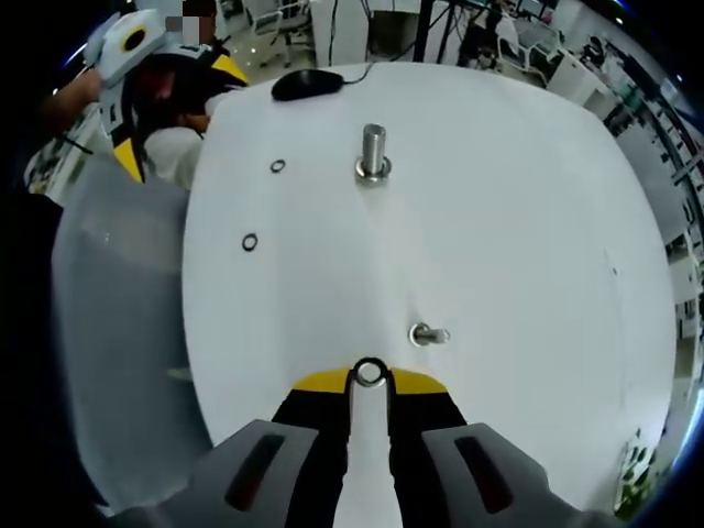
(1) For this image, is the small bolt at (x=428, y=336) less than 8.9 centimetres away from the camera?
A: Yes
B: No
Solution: B
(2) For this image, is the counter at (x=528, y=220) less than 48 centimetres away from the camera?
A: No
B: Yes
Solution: B
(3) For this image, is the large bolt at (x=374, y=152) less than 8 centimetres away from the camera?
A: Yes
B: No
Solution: B
